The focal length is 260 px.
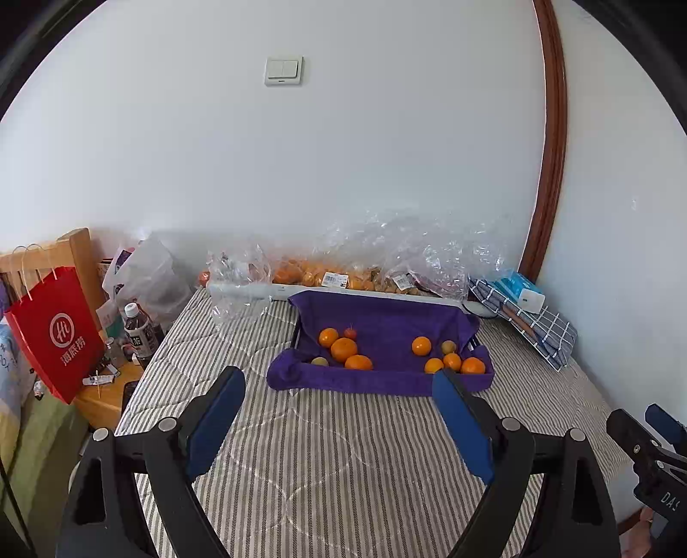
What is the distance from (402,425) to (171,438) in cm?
31.6

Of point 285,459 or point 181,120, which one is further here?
point 181,120

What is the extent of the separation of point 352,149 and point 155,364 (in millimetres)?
605

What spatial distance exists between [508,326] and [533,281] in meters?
0.312

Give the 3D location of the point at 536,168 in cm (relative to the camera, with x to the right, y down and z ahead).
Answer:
(61.5, -40.6, 58.2)

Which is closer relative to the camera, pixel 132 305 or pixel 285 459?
pixel 285 459

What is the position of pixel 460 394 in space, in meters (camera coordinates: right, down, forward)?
(0.047, 0.038, 0.091)

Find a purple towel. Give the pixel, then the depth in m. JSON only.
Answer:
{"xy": [387, 318], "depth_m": 0.522}

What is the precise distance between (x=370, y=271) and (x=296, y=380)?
35.3cm

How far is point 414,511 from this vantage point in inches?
8.32

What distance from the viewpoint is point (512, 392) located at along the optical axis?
1.215ft

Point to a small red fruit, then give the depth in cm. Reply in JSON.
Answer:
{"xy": [350, 333], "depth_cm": 45.2}

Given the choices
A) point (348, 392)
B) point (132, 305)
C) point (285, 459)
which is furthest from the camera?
point (132, 305)

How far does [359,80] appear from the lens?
46.9cm

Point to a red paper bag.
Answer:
[56,335]

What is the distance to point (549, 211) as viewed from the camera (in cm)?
60.6

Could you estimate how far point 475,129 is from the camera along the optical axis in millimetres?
533

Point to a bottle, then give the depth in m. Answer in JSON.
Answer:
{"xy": [140, 331], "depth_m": 0.417}

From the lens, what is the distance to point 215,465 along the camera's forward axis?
23.7 centimetres

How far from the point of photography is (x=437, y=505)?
216 mm

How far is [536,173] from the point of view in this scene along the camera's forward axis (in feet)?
1.936
